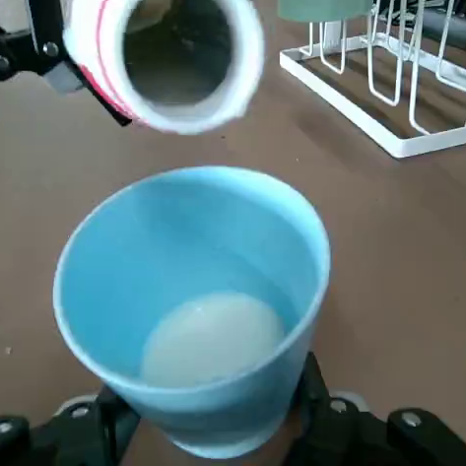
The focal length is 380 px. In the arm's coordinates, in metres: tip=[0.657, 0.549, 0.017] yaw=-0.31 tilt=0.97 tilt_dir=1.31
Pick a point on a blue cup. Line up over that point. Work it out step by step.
Blue cup: at (194, 308)
Where the gripper would land: (222, 364)
Offset right in the picture ≈ -0.011 m
Offset up in the picture ≈ 0.017 m
Picture right, in the arm's axes = (cos(yaw), sin(yaw)) = (cos(-0.31), sin(-0.31)) = (0.952, -0.305)
Picture up, in the arm's axes = (-sin(yaw), cos(yaw)) = (0.305, 0.952)
Move = offset right × picture right + offset up × picture up = -0.011 × (0.952, -0.305) + 0.017 × (0.305, 0.952) = (-0.005, 0.020) m
Goal = tip + move = (0.657, 0.549) + (-0.005, 0.020) = (0.652, 0.569) m
Distance to move = √((-0.005)² + 0.020²) = 0.021 m
Lined up to begin with (within 0.02 m)? 0.021 ≥ 0.02, so no
